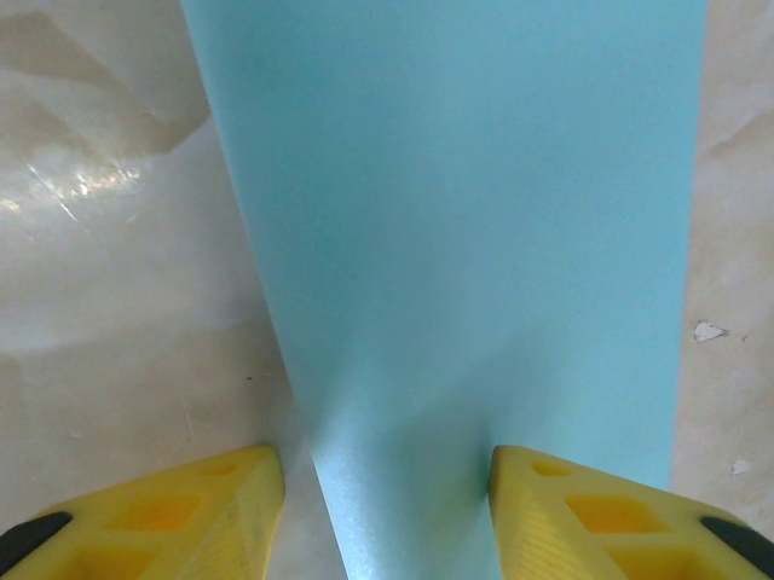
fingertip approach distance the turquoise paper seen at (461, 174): 1 cm.
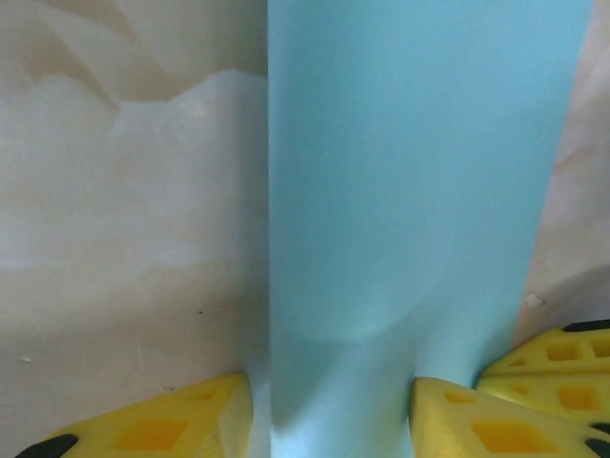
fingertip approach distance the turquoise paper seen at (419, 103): 2 cm.
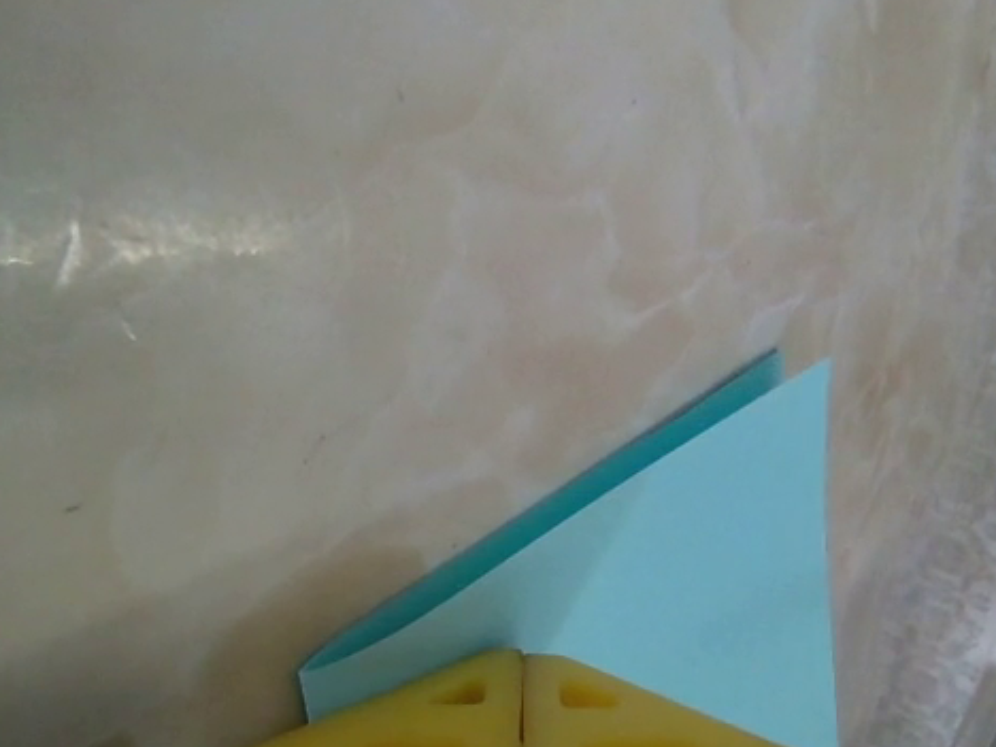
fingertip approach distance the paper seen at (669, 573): 2 cm.
